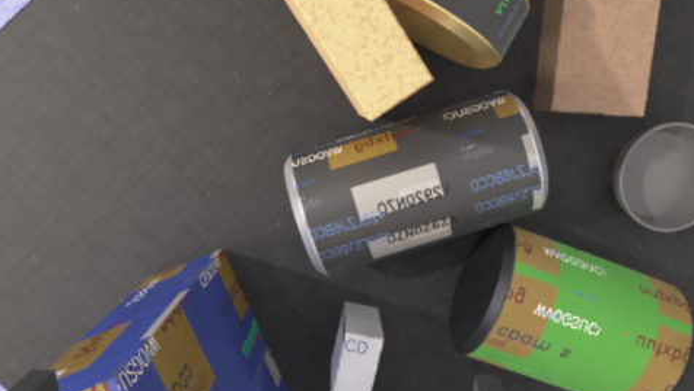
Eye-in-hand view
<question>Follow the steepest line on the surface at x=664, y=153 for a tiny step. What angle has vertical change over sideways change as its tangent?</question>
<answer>0°</answer>
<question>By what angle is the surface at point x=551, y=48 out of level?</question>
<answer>89°</answer>
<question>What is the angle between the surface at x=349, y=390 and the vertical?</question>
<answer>90°</answer>
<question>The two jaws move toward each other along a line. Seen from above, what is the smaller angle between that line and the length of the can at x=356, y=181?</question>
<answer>17°</answer>
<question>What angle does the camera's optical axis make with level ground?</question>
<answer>81°</answer>
